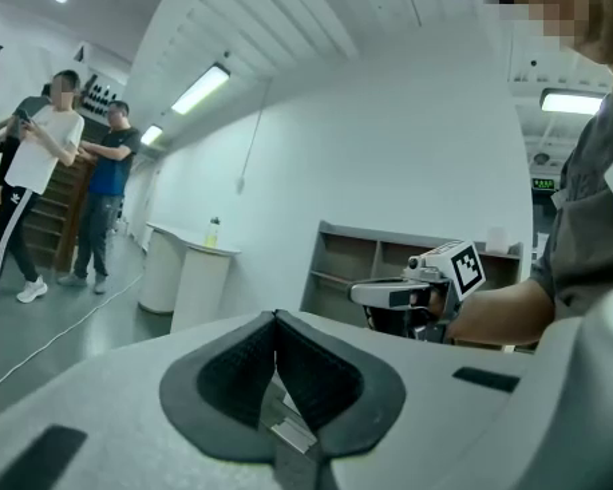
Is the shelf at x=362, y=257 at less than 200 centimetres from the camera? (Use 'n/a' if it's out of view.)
yes
